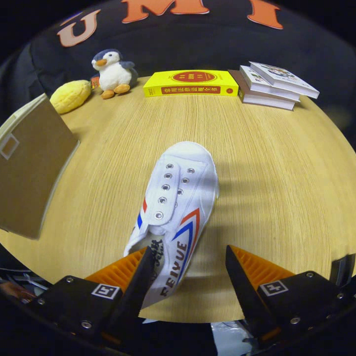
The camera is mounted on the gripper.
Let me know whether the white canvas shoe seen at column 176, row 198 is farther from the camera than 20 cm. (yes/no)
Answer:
no
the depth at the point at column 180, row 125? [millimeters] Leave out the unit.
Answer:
311
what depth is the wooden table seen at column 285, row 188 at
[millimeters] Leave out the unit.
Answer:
216
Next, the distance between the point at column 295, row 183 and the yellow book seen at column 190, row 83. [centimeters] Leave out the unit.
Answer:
36.2
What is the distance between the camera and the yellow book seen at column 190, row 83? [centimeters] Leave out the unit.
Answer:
35.7
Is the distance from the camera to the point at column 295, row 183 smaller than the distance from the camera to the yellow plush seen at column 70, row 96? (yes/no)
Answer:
yes
